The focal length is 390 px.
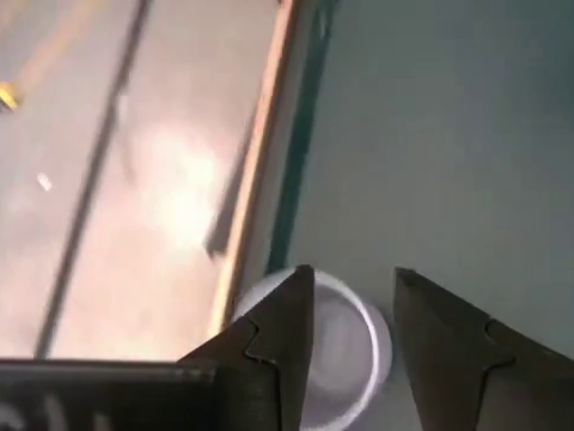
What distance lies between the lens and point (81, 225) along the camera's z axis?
1654mm

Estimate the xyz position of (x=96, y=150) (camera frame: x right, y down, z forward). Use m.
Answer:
(-0.844, -0.289, 1.748)

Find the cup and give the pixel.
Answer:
(331, 348)

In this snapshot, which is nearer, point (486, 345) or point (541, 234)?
point (486, 345)

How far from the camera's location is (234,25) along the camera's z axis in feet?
5.369

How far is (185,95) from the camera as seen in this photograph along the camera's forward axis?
5.393 feet

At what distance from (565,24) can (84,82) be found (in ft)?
6.772

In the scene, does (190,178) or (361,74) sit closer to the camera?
(361,74)

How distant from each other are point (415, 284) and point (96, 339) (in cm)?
161.4

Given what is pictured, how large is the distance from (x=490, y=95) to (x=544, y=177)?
81 millimetres

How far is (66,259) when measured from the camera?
1633 millimetres

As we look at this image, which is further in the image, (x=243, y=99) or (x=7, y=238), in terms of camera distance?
(x=7, y=238)

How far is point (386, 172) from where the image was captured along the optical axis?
32.3 cm

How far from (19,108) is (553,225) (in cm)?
242.2

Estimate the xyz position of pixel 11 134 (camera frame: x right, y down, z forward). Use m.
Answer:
(-1.388, -0.407, 2.000)

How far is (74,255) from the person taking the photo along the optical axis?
1.617 metres

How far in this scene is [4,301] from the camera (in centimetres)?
169.5

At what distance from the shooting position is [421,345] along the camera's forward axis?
0.080 meters
